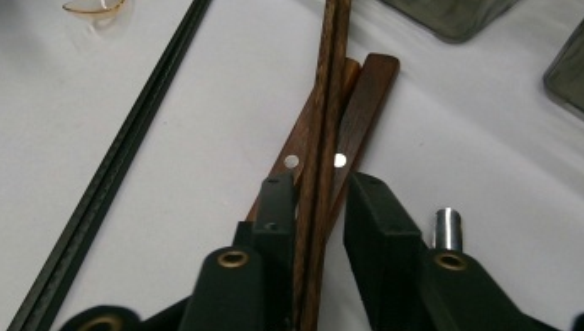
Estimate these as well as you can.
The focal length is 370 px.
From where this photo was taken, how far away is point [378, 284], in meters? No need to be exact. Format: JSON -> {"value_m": 0.07}
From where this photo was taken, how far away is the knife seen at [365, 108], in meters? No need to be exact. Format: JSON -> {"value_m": 0.16}
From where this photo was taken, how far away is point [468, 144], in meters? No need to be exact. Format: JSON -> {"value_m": 0.15}
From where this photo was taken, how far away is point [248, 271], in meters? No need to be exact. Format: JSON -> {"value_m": 0.06}
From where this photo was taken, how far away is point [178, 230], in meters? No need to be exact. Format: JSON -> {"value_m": 0.15}
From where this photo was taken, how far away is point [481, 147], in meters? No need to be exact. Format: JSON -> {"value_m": 0.15}
